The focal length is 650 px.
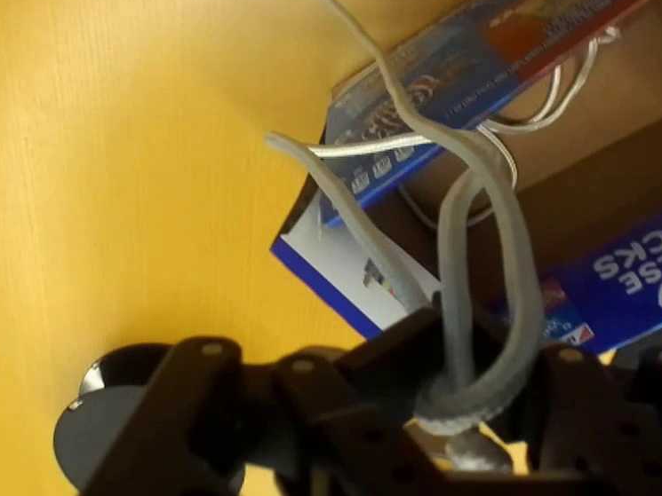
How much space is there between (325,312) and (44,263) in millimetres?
283

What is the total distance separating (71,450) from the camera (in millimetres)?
683

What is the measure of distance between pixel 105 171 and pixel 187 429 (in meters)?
0.53

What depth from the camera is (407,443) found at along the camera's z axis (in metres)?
0.10

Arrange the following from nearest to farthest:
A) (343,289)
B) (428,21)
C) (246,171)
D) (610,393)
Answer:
(610,393) < (343,289) < (428,21) < (246,171)

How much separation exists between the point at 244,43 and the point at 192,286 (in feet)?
0.81

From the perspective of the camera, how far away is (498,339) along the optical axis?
14.3 centimetres

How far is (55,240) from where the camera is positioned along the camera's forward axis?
628 millimetres

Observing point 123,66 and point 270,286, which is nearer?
point 123,66

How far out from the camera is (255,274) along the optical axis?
0.63 metres

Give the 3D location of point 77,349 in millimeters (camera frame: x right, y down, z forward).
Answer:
(-271, 108, 694)

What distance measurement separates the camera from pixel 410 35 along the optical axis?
0.51 m

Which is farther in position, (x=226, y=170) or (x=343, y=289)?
(x=226, y=170)

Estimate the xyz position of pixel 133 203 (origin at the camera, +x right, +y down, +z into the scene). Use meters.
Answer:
(-0.183, -0.041, 0.602)

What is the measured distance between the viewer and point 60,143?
578mm

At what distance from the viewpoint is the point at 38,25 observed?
20.74 inches

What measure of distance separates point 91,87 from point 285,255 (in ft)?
0.97

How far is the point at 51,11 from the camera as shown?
52.1 centimetres

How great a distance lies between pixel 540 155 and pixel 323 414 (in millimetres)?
472

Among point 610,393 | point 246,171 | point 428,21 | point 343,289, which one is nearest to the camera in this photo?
point 610,393

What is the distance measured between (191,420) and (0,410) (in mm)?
753

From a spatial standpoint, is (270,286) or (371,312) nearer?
(371,312)

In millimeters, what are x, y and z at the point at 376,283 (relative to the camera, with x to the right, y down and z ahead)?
(27, 21, 387)
